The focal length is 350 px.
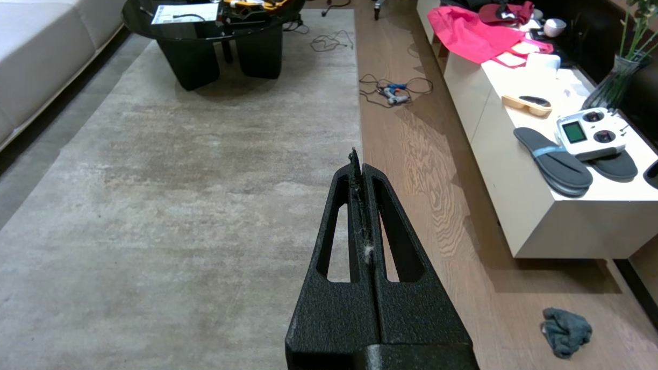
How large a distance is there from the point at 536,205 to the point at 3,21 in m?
2.42

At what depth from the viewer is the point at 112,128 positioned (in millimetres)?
1735

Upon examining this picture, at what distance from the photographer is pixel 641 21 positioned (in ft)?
3.39

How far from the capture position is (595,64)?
1.28 m

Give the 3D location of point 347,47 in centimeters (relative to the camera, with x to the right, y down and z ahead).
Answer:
(11.5, -91.8, 233.1)

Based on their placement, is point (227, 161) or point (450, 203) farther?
point (227, 161)

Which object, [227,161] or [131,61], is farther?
[131,61]

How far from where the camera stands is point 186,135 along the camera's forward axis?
1.71 meters

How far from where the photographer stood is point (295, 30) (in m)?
2.49

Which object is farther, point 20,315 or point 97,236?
point 97,236

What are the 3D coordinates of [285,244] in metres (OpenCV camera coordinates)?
(-0.164, 0.220, 1.282)

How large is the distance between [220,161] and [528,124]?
123.3 cm

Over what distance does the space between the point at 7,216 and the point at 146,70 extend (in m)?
1.13

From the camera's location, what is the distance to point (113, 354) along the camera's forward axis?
1.02 m

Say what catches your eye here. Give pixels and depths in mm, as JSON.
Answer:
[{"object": "cloth", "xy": [565, 331], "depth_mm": 1014}]

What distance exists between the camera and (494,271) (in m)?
1.21

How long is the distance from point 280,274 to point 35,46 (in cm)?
158.9

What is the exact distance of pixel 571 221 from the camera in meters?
0.99
